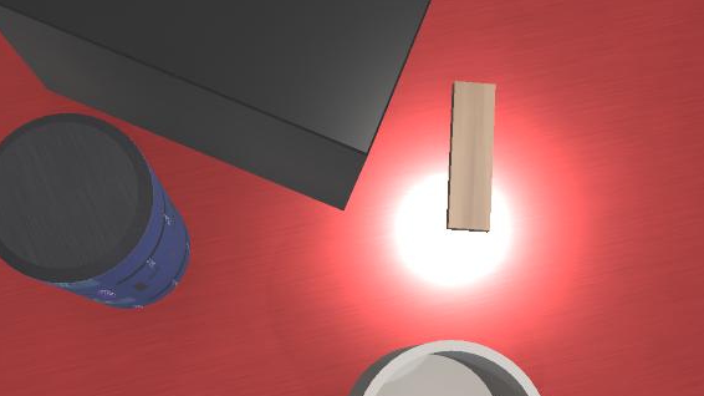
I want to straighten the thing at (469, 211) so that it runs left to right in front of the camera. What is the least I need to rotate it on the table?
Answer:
87°
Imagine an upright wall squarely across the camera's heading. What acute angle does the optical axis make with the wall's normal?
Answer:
79°
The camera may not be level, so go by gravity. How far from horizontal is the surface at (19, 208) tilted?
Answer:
0°
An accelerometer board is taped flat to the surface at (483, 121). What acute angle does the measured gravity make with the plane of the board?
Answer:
90°
